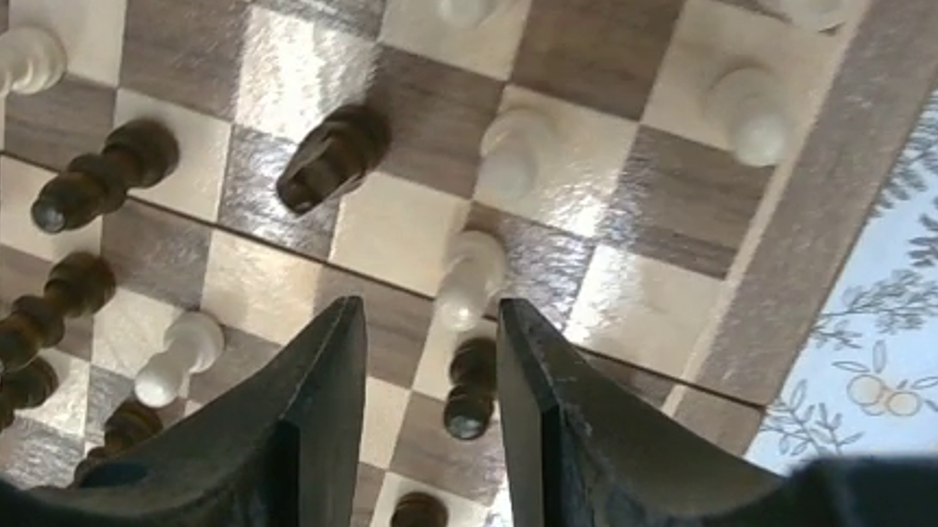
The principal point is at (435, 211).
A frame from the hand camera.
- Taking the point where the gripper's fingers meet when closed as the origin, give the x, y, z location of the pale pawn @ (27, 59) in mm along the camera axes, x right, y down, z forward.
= (-95, -55, 52)
